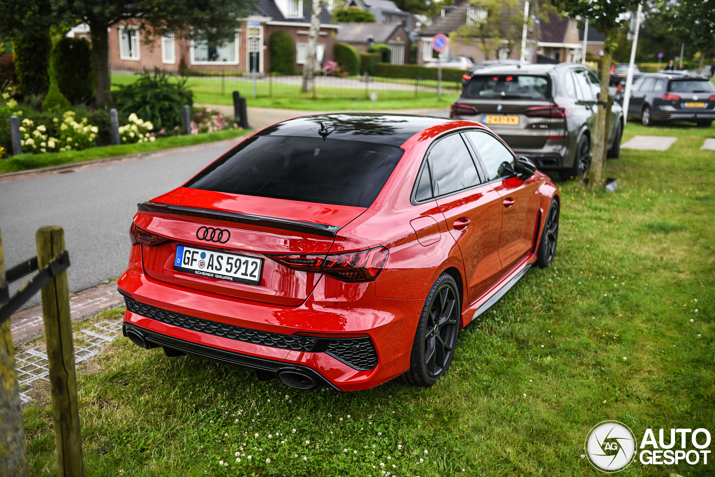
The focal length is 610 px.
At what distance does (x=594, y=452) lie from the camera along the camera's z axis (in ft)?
10.7

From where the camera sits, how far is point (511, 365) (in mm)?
4164

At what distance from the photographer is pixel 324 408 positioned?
359 cm

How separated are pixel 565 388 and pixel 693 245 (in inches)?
168

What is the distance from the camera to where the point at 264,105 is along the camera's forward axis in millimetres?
24312

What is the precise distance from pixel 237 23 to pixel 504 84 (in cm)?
996

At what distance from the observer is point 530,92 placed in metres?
9.68

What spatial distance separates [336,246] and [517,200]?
2.57 meters

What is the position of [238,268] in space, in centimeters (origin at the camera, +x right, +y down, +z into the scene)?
(-61, 15, 312)

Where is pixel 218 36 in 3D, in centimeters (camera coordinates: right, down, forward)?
(-394, -572, 1730)

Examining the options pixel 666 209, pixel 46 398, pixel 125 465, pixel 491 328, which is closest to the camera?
pixel 125 465

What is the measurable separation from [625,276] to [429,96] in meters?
26.3

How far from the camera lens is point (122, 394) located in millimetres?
3664

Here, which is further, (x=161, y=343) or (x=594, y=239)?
(x=594, y=239)

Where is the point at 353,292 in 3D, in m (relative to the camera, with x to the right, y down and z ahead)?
(-0.02, 0.27, 3.04)

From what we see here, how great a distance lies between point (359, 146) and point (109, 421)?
2178 mm

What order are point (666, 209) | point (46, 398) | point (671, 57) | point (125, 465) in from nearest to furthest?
point (125, 465), point (46, 398), point (666, 209), point (671, 57)

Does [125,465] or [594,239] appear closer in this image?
[125,465]

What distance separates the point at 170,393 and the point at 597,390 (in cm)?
264

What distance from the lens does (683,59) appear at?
261 feet

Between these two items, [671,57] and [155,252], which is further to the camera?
[671,57]

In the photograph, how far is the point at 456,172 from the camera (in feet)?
14.0

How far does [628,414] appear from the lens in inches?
141
